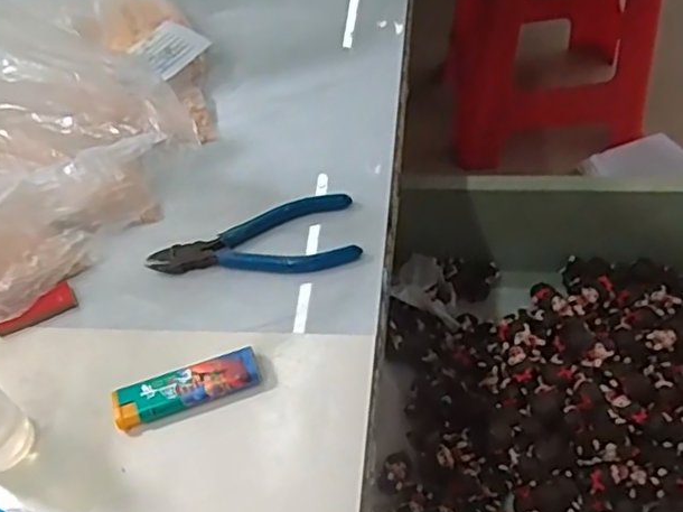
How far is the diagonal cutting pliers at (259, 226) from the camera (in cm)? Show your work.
Edges: (147, 266), (361, 249)
Physical size across the view ≈ 13.0 cm
Size in pixels = sqrt((361 - 147)^2 + (266 - 249)^2) = 215 px
Focal length ≈ 690 px
Distance from the camera = focal length * physical size / size in pixels = 690 * 13.0 / 215 = 41.7 cm
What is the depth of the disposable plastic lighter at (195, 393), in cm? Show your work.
Edges: (113, 414), (258, 364)
Physical size across the view ≈ 8.1 cm
Size in pixels = sqrt((258 - 113)^2 + (414 - 364)^2) = 153 px
Distance from the camera = focal length * physical size / size in pixels = 690 * 8.1 / 153 = 36.5 cm
